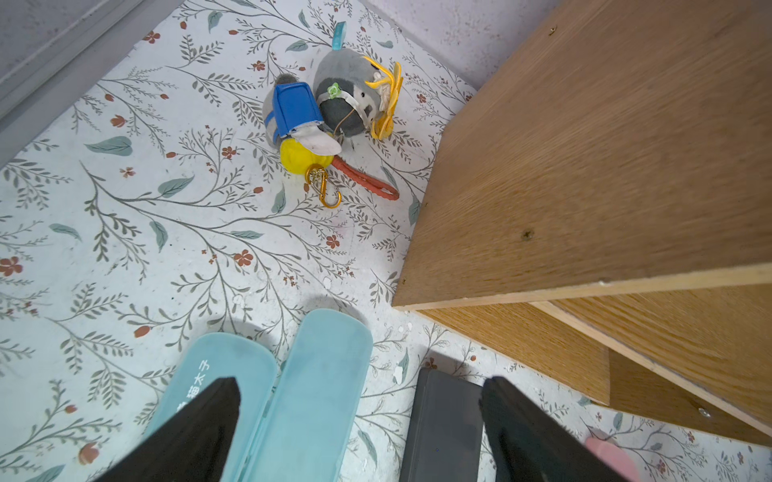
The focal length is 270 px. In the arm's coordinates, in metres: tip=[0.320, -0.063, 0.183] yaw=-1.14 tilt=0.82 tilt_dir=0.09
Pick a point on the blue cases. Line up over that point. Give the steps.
Blue cases: at (318, 376)
Where the gripper would land: (307, 352)
Error right in the image ≈ 0.010 m
Error up in the image ≈ -0.019 m
Image right, in the arm's axes = (cos(yaw), sin(yaw)) = (cos(-1.14), sin(-1.14)) = (0.418, -0.909)
Image up, in the arm's axes = (-sin(yaw), cos(yaw)) = (0.909, 0.418)
Move = error right × image right + error up × image up = 0.010 × (0.418, -0.909) + (-0.019) × (0.909, 0.418) = (-0.013, -0.017) m
New position = tip + move = (0.320, -0.063) + (-0.013, -0.017) = (0.307, -0.080) m
Distance to move = √((-0.013)² + (-0.017)²) = 0.021 m
Lined up before the move (within 0.02 m)? 0.021 ≥ 0.02, so no
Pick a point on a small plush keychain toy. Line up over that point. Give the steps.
Small plush keychain toy: at (334, 105)
Where the gripper would land: (307, 352)
Error right in the image ≈ 0.010 m
Error up in the image ≈ 0.221 m
Image right, in the arm's axes = (cos(yaw), sin(yaw)) = (cos(-1.14), sin(-1.14)) = (0.418, -0.909)
Image up, in the arm's axes = (-sin(yaw), cos(yaw)) = (0.909, 0.418)
Move = error right × image right + error up × image up = 0.010 × (0.418, -0.909) + 0.221 × (0.909, 0.418) = (0.205, 0.083) m
New position = tip + move = (0.320, -0.063) + (0.205, 0.083) = (0.525, 0.020) m
Distance to move = √(0.205² + 0.083²) = 0.221 m
Lined up before the move (within 0.02 m)? 0.221 ≥ 0.02, so no
